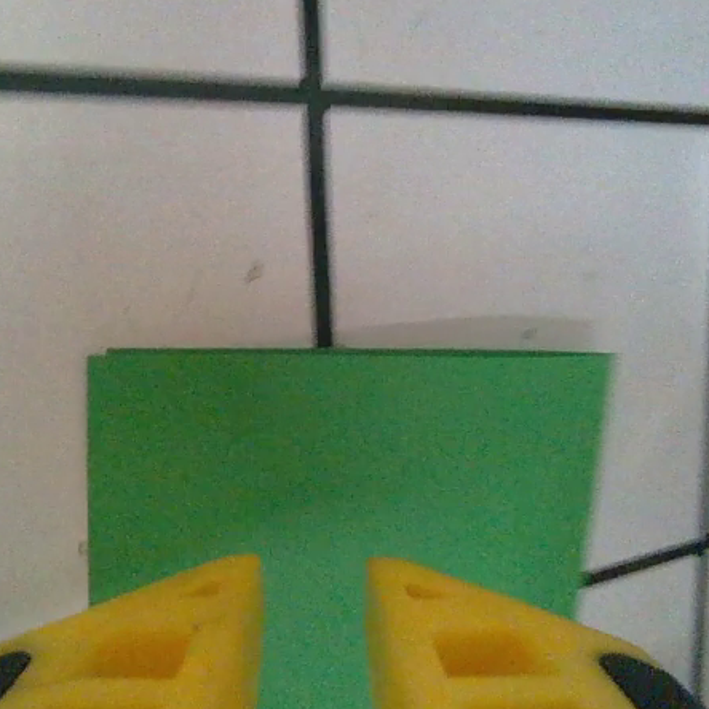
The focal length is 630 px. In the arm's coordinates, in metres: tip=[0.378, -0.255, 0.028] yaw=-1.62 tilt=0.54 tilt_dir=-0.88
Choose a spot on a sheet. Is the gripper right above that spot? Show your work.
Sheet: at (345, 449)
Spot straight below the gripper: (270, 544)
Gap right in the image ~ 0.014 m
Gap up in the image ~ 0.016 m
Image right, in the arm's axes = (cos(yaw), sin(yaw)) = (cos(-1.62), sin(-1.62)) = (-0.049, -0.999)
Image up, in the arm's axes = (-sin(yaw), cos(yaw)) = (0.999, -0.049)
Move = gap right * image right + gap up * image up = 0.014 * (-0.049, -0.999) + 0.016 * (0.999, -0.049) = (0.015, -0.015) m
Target = tip + move = (0.378, -0.255) + (0.015, -0.015) = (0.393, -0.270) m
Distance to move = sqrt(0.015**2 + (-0.015)**2) = 0.021 m
Lined up (within 0.02 m)? 0.021 >= 0.02, so no
